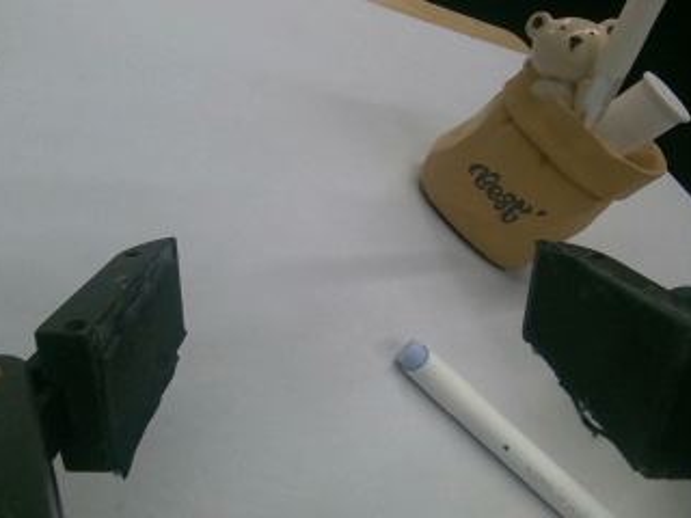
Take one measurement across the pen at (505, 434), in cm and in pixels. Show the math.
Actual size ≈ 1.2 cm
Opposite edges: (491, 451), (514, 425)
Apparent size = √((514 − 491)² + (451 − 425)²) = 35 px
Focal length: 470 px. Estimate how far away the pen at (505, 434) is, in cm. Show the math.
Depth = focal length × actual size / apparent size = 470 × 1.2 / 35 = 16.1 cm
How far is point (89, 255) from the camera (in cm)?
14.4
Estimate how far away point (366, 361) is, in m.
0.17
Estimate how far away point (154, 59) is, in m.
0.22
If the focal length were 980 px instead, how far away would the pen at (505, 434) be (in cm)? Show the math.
Depth = focal length × actual size / apparent size = 980 × 1.2 / 35 = 33.6 cm
